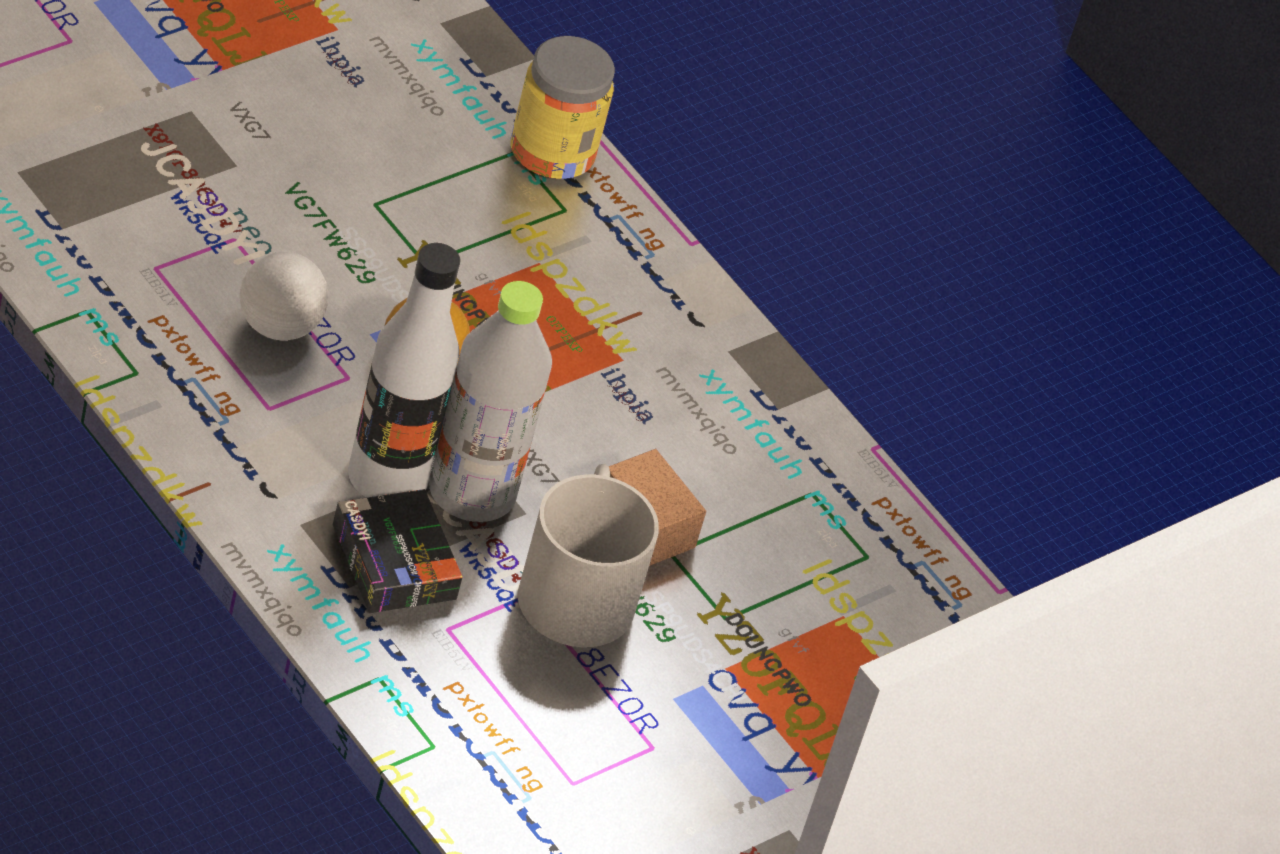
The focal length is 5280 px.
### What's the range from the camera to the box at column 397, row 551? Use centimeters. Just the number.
380

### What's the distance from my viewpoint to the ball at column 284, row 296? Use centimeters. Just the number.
390

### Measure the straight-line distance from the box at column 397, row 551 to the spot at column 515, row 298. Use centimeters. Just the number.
21

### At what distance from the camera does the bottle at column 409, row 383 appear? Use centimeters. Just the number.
377

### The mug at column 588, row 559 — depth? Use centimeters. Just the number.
386

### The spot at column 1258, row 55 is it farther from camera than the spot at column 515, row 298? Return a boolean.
true

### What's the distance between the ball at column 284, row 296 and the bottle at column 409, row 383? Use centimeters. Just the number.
18

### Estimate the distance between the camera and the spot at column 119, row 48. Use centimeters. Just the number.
413

